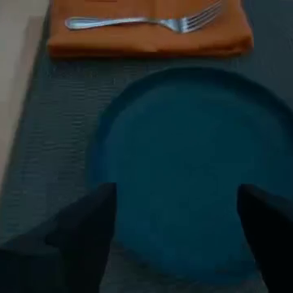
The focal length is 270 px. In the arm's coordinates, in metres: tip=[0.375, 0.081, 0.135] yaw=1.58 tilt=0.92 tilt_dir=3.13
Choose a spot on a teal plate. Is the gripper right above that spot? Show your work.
Teal plate: at (203, 166)
Going straight down, the gripper lands at: (159, 250)
Gap right in the image ≈ 0.041 m
Gap up in the image ≈ 0.075 m
Image right, in the arm's axes = (cos(yaw), sin(yaw)) = (cos(1.58), sin(1.58)) = (-0.009, 1.000)
Image up, in the arm's axes = (-sin(yaw), cos(yaw)) = (-1.000, -0.009)
Move = gap right × image right + gap up × image up = 0.041 × (-0.009, 1.000) + 0.075 × (-1.000, -0.009) = (-0.075, 0.040) m
Target = tip + move = (0.375, 0.081) + (-0.075, 0.040) = (0.300, 0.121) m
Distance to move = √((-0.075)² + 0.040²) = 0.085 m
Lined up (within 0.02 m)? 0.085 ≥ 0.02, so no
